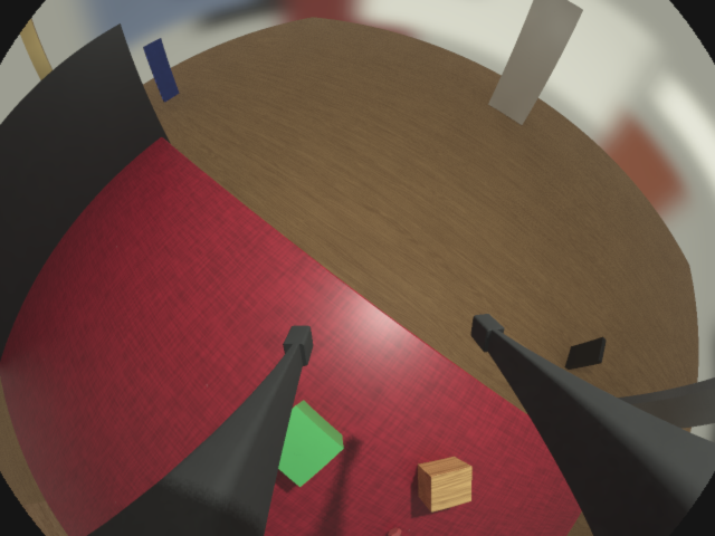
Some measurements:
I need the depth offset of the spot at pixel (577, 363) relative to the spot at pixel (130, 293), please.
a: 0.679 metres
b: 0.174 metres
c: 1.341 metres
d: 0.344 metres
a: 0.679 metres
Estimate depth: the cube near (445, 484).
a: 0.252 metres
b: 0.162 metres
b: 0.162 metres
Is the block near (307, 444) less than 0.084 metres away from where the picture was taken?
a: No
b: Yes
a: No
